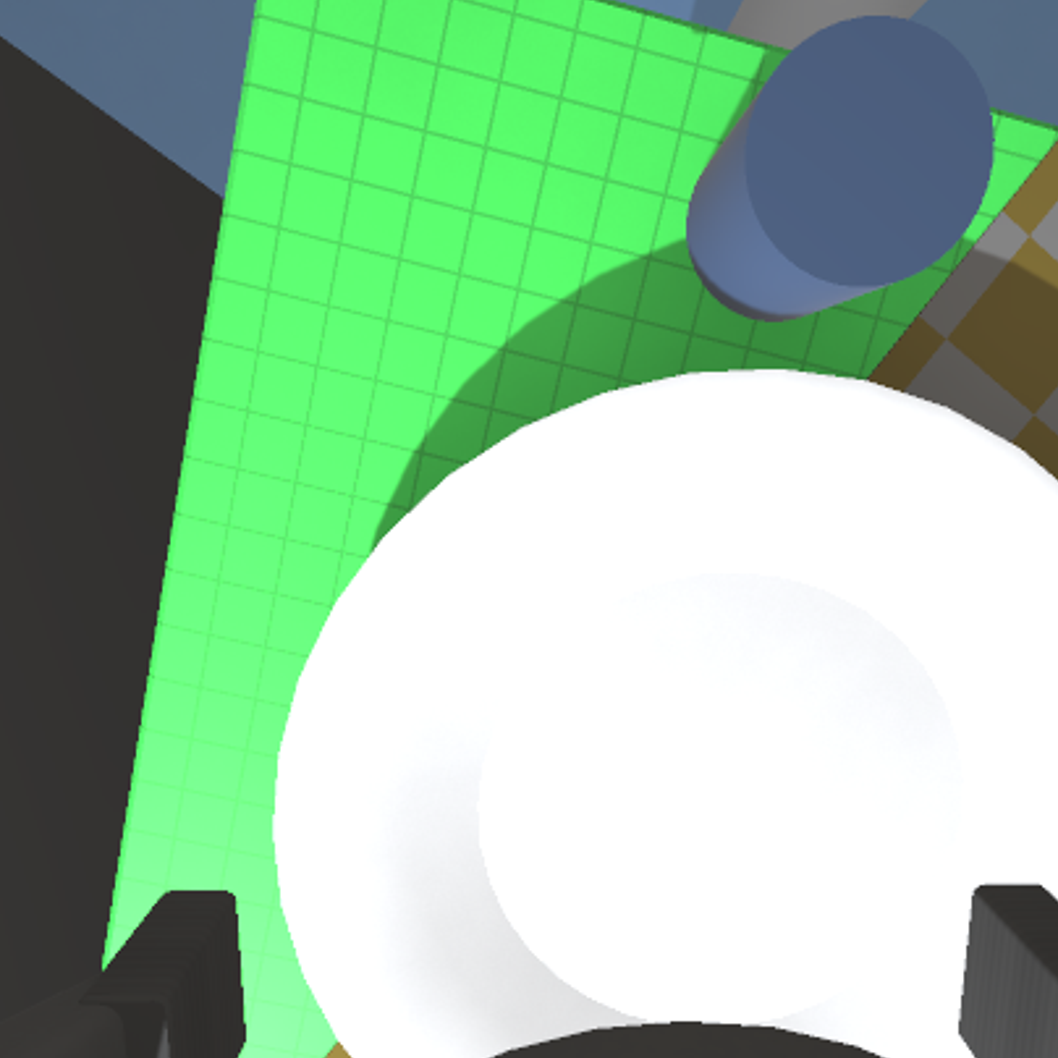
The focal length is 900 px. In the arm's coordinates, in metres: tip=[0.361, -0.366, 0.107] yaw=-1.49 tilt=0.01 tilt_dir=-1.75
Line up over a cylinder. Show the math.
Cylinder: pixel (844, 171)
Spot straight below the gripper: (572, 732)
Gap right in the picture ≈ 0.040 m
Gap up in the picture ≈ 0.112 m
Picture right, in the arm's axes = (cos(yaw), sin(yaw)) = (cos(-1.49), sin(-1.49)) = (0.081, -0.997)
Picture up, in the arm's axes = (-sin(yaw), cos(yaw)) = (0.997, 0.081)
Move = gap right × picture right + gap up × picture up = 0.040 × (0.081, -0.997) + 0.112 × (0.997, 0.081) = (0.115, -0.031) m
Goal = tip + move = (0.361, -0.366) + (0.115, -0.031) = (0.476, -0.397) m
Distance to move = √(0.115² + (-0.031)²) = 0.119 m
Lined up to begin with (within 0.02 m)? 0.119 ≥ 0.02, so no
